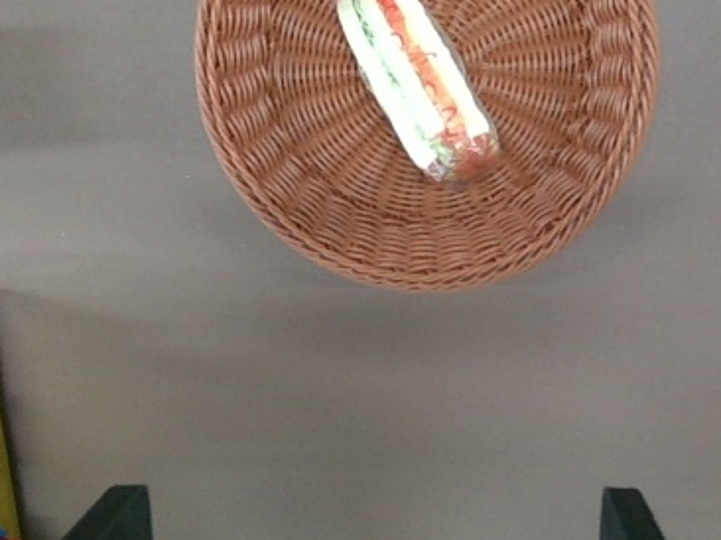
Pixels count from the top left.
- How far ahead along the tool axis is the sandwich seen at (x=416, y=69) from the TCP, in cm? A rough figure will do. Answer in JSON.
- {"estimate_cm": 30}
